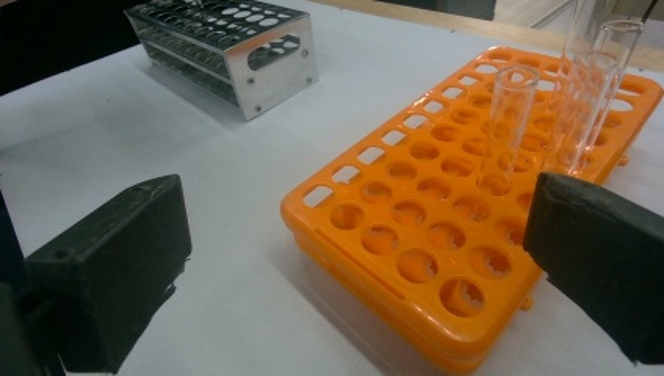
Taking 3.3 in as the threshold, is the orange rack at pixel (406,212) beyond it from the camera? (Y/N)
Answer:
Y
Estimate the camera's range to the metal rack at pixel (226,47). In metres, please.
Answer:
0.297 m
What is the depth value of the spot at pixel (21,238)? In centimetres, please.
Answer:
26.4 cm
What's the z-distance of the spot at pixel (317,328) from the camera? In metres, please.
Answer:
0.188 m
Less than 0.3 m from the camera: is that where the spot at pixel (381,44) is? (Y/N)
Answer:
N
